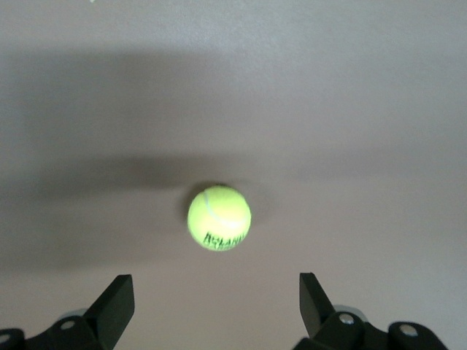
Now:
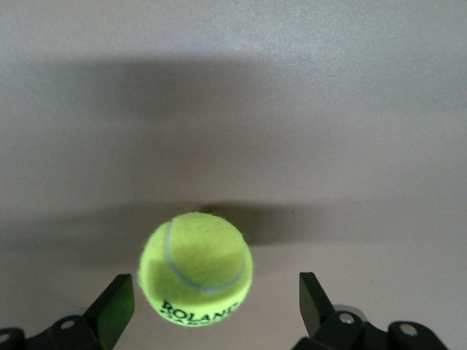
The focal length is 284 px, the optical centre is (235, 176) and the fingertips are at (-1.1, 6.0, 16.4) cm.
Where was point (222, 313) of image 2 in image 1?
[236, 239]
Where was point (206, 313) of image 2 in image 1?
[229, 238]
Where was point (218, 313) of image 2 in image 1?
[235, 239]
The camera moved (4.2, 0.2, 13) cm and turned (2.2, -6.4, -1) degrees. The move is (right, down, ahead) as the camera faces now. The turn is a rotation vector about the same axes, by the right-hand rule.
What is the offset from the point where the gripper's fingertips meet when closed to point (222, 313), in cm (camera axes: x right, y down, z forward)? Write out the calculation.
In image 1: (236, 239)
Lens distortion: small
Corrected for the turn = (236, 239) rotated by (-2.2, 6.4, 1) degrees = (267, 251)
Parallax in y = 251 − 313 = -62 px
Pixels from centre = 251 − 176 = 75 px
Depth = (focal length × move down − pixels from centre × move ahead) ÷ parallax = (284 × 0.2 − 75 × 13) ÷ (-62) = (56.8 − 975) ÷ (-62) = -918.2 ÷ (-62) = 14.8 cm
Right of the camera = (x − centre x) × depth ÷ focal length = (222 − 235) × 14.8 ÷ 284 = -0.7 cm
Down from the camera = (y − centre y) × depth ÷ focal length = (313 − 176) × 14.8 ÷ 284 = 7.1 cm
From the fingertips = (right, down, depth) − fingertips = (-0.7, 7.1, 14.8) − (-1.1, 6.0, 16.4) = (0.4, 1.1, -1.6) cm
Between the fingers? maybe
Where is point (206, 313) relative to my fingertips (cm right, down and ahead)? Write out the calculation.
In image 1: (229, 238)
Lens distortion: small
Corrected for the turn = (229, 238) rotated by (-2.2, 6.4, 1) degrees = (260, 250)
Parallax in y = 250 − 313 = -63 px
Pixels from centre = 250 − 176 = 74 px
Depth = (focal length × move down − pixels from centre × move ahead) ÷ parallax = (284 × 0.2 − 74 × 13) ÷ (-63) = (56.8 − 962) ÷ (-63) = -905.2 ÷ (-63) = 14.4 cm
Right of the camera ≈ -1.5 cm
Down from the camera ≈ 7.1 cm
From the fingertips = (right, down, depth) − fingertips = (-1.5, 7.1, 14.4) − (-1.1, 6.0, 16.4) = (-0.4, 1.1, -2.0) cm
Between the fingers? yes
